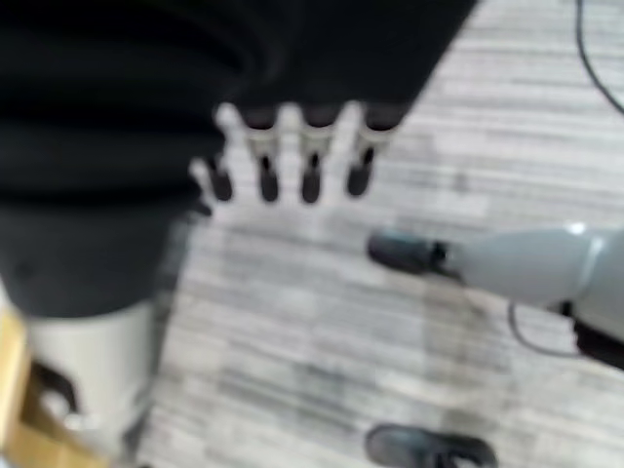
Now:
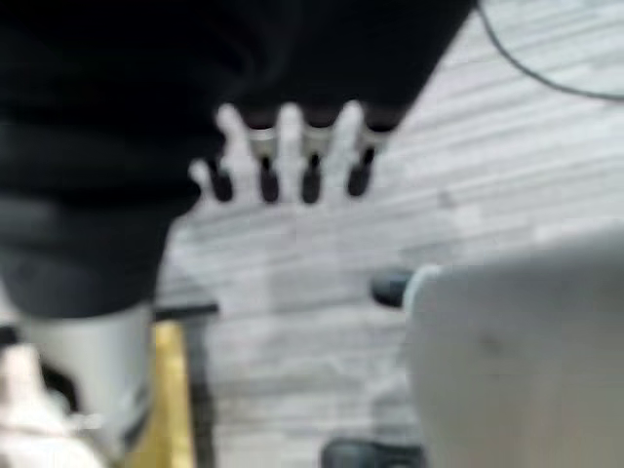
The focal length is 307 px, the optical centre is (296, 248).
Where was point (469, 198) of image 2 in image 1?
[484, 189]
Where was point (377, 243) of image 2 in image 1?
[378, 203]
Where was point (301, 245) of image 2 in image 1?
hidden
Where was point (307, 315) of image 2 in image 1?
[287, 247]
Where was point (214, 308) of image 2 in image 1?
[206, 210]
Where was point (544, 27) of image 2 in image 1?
out of view
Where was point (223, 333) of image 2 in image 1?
[206, 237]
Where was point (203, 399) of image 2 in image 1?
[170, 287]
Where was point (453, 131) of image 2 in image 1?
[498, 117]
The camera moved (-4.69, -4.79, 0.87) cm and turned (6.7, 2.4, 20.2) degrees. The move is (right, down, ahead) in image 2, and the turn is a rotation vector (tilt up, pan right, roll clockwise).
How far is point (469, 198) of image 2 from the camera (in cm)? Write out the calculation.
Match in image 1: (484, 189)
Lens distortion: small
Corrected for the turn = (484, 189) rotated by (-6.7, -2.4, -20.2) degrees = (438, 170)
Shift in x = 438 - 469 = -31 px
Pixels from centre = 438 - 296 = 142 px
Depth = (focal length * move right - pixels from centre * move ahead) / shift = (307 * (-4.69) - 142 * 0.87) / (-31) = (-1439.83 - 123.54) / (-31) = -1563.37 / (-31) = 50.4 cm
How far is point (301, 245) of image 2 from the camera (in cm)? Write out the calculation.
Match in image 1: hidden, so can't triangulate
Depth by eye ~ 57.0 cm
